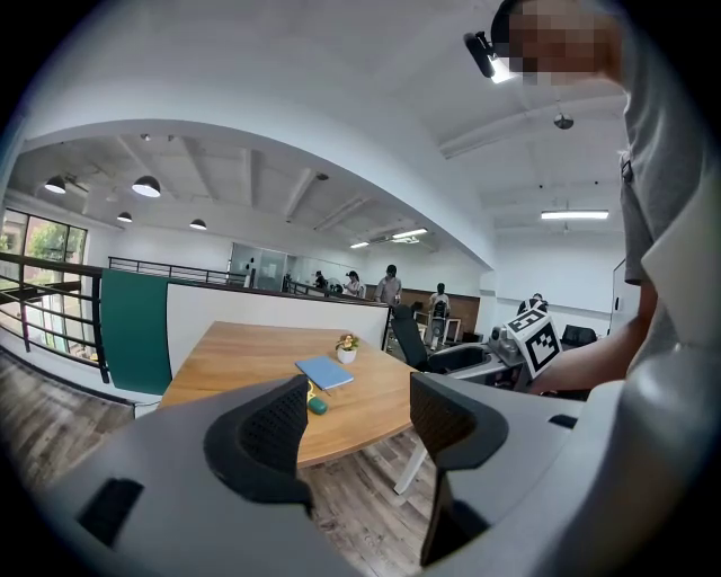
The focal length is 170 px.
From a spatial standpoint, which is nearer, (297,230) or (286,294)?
(286,294)

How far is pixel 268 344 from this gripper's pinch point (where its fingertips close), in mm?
884

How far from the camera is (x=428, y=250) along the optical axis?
540.2 centimetres

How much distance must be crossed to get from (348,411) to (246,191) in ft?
20.714

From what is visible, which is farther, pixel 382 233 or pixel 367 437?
pixel 382 233

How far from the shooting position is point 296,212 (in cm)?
570.4

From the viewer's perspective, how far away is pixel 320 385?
0.542m

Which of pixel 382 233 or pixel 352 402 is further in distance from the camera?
pixel 382 233

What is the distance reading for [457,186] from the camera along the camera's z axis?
7.982 ft

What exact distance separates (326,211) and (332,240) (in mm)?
1400

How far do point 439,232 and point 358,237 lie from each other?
4.417m

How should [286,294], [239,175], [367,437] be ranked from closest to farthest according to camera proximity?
[367,437]
[286,294]
[239,175]

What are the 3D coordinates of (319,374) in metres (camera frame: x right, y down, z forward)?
(-0.157, 0.332, 0.613)

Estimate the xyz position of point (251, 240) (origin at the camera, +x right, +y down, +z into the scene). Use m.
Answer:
(-3.998, -1.820, 5.571)

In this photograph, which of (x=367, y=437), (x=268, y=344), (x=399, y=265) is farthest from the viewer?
(x=399, y=265)

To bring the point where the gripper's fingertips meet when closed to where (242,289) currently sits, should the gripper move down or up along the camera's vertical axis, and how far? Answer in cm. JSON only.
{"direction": "up", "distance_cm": 5.7}

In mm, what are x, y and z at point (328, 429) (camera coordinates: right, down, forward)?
(-79, 356, 356)

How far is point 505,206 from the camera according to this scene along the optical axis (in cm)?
266.2

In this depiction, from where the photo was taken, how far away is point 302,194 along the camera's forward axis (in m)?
4.326

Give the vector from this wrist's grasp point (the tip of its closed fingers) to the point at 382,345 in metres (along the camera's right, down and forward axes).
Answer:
(0.231, 0.533, 1.614)

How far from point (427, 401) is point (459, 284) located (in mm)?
5291

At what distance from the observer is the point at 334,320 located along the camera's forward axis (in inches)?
54.93

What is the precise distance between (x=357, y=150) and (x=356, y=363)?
1.853 metres

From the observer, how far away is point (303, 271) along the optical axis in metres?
6.264

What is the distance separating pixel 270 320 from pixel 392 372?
886mm

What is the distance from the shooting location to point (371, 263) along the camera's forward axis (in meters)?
6.964

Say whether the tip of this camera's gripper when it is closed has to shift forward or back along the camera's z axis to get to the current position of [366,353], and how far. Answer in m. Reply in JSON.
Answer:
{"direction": "forward", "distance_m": 0.866}
